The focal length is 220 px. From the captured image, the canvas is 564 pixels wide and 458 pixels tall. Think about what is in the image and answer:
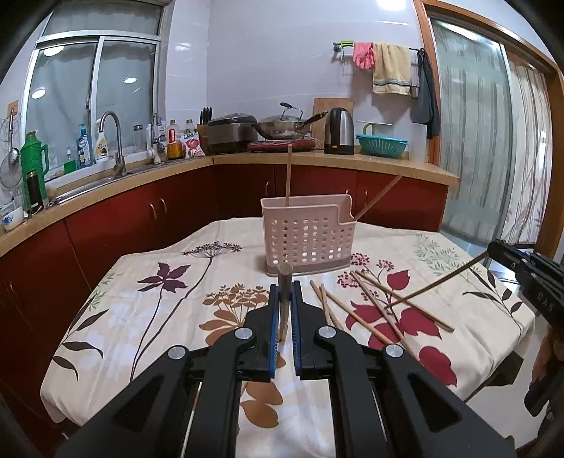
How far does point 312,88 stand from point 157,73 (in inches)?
46.66

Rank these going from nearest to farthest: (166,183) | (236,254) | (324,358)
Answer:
(324,358)
(236,254)
(166,183)

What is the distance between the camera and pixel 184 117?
1361 millimetres

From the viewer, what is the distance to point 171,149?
1.16m

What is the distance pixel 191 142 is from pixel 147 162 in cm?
33.1

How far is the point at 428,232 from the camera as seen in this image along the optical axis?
0.61 metres

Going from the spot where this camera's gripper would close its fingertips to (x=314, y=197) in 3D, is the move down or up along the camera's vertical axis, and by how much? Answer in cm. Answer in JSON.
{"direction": "up", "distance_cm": 11.6}

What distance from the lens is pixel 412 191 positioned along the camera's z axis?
70.8 centimetres

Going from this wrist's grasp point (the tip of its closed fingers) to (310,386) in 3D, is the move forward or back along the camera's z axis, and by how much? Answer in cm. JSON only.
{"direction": "forward", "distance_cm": 9.0}

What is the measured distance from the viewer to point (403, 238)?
57.3 cm

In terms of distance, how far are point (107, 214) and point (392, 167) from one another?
1043mm

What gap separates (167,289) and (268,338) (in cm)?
39.1

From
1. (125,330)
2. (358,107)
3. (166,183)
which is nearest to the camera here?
(125,330)

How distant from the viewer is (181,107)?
4.275 feet

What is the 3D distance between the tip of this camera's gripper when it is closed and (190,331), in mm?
250

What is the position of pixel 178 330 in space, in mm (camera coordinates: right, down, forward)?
(-170, 151, 296)

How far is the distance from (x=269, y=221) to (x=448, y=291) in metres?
0.40

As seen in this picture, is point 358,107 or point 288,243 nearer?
point 288,243

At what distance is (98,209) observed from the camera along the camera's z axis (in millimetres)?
531

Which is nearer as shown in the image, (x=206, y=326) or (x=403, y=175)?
(x=206, y=326)

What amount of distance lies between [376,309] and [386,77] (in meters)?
1.24

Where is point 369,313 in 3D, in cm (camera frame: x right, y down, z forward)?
(14.6, 12.9, 32.9)

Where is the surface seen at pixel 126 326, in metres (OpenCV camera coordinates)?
(-0.279, 0.159, 0.286)

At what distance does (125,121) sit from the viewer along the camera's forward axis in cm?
106.4

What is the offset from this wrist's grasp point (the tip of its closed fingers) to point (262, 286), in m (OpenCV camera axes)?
(-0.040, 0.060, 0.276)

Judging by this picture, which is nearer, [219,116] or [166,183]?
[166,183]

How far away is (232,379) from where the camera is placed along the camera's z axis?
51 millimetres
